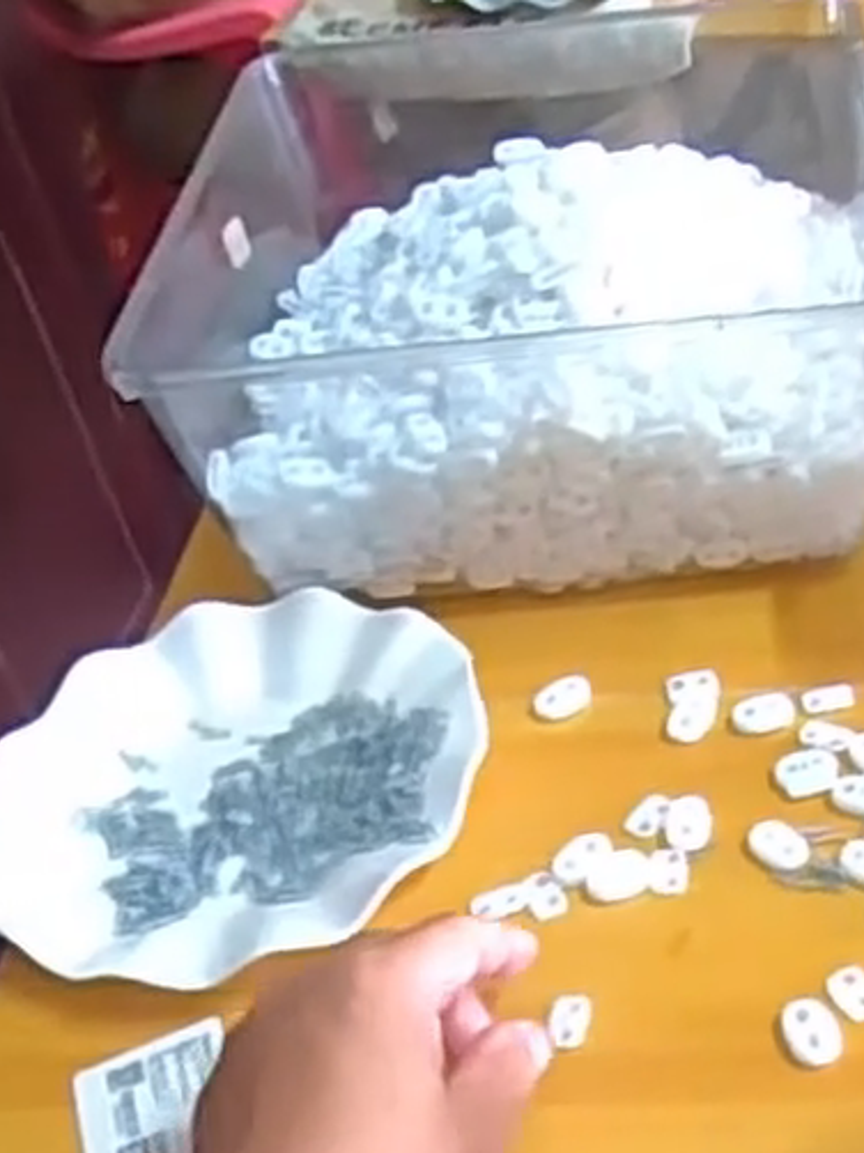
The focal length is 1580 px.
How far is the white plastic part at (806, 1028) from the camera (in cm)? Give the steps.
Opposite edges: (809, 996), (809, 1068)
Actual span ~ 2.2 cm
Span in pixels = 1068 - 996 = 72 px
Distance from the camera = focal length * actual span / span in pixels = 1580 * 2.2 / 72 = 48.3 cm
